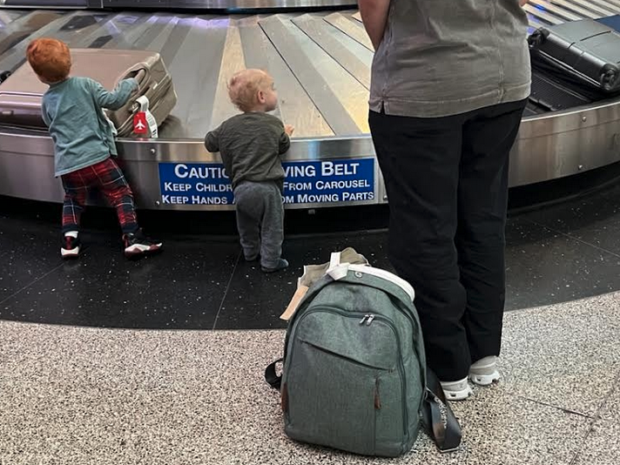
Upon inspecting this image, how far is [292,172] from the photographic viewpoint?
3296 mm

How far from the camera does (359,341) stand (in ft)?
5.94

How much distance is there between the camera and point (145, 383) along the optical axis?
90.5 inches

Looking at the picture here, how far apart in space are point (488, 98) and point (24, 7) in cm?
485

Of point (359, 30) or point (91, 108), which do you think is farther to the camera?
point (359, 30)

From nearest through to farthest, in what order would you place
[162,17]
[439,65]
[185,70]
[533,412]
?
[439,65] → [533,412] → [185,70] → [162,17]

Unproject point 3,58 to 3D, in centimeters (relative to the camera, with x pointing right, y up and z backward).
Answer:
(-195, 111, -455)

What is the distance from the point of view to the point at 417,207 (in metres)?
1.87

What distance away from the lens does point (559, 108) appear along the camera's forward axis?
3.93 metres

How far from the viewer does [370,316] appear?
5.96 ft

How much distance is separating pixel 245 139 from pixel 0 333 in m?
1.21

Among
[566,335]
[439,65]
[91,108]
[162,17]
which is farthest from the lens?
[162,17]

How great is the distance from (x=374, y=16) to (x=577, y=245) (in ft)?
6.59

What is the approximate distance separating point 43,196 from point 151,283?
99 cm

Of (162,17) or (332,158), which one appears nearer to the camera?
(332,158)

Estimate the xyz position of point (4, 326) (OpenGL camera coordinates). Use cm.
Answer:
(-113, -35, -271)

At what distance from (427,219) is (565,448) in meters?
0.70

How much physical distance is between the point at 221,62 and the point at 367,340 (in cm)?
269

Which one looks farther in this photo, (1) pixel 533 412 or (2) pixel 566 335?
(2) pixel 566 335

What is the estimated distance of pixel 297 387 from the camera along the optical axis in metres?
1.89

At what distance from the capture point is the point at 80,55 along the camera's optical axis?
3773 mm

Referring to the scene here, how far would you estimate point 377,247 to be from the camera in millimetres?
3386

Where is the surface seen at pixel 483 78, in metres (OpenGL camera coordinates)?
(0.43, 0.38, -1.80)
